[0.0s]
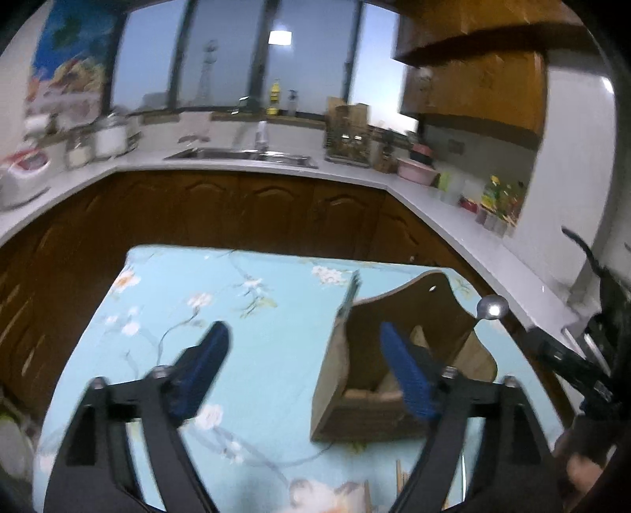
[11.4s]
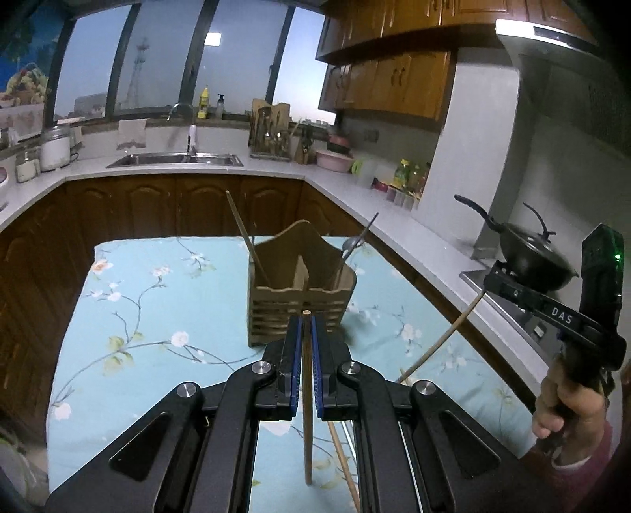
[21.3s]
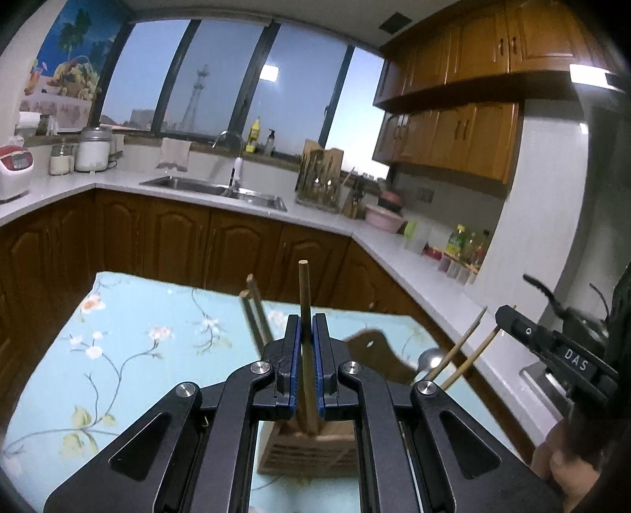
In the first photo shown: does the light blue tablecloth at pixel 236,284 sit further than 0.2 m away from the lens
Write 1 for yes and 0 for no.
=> 1
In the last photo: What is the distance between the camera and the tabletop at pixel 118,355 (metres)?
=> 0.259 m
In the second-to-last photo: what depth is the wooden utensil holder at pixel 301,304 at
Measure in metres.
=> 0.334 m
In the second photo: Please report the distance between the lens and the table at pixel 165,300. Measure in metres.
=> 0.394 m
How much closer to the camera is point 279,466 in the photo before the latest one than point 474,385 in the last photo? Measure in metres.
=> 0.200 m
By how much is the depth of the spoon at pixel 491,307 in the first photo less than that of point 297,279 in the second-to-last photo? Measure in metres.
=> 0.168 m
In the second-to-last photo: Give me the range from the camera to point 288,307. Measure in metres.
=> 0.333 m
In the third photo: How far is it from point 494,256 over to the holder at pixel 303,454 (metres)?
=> 0.919 m
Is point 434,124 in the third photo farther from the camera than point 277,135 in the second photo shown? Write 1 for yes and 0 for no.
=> 0
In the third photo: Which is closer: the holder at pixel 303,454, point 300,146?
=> the holder at pixel 303,454
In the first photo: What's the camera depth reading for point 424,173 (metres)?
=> 1.341 m
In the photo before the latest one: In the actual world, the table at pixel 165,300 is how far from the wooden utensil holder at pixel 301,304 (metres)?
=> 0.259 m
